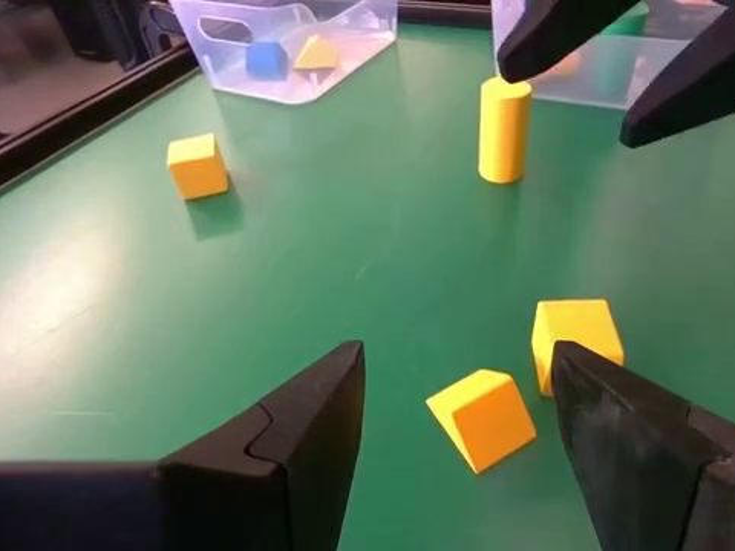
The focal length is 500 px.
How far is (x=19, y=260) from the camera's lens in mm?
335

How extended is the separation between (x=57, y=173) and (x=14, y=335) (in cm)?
17.4

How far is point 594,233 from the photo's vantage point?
281 mm

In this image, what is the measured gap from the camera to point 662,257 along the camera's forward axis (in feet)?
0.854

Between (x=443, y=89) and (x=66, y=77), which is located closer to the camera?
(x=443, y=89)

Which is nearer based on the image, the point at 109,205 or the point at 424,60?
the point at 109,205

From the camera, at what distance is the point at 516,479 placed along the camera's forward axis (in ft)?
0.618

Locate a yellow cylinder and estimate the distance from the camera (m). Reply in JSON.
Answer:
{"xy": [506, 129], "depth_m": 0.299}

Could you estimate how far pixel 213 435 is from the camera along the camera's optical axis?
0.218ft

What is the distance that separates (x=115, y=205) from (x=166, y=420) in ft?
0.641

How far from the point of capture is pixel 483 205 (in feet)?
1.029

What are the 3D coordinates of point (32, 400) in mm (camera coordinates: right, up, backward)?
(-159, -60, -253)

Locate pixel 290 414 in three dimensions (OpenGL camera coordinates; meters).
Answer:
(-0.011, -0.020, -0.072)

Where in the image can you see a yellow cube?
(579,337)

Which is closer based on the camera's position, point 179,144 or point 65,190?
point 179,144

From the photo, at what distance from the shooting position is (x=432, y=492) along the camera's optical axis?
191 millimetres

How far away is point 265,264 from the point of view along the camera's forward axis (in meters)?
0.301

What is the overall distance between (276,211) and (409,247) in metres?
0.098

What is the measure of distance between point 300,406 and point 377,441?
0.145 meters
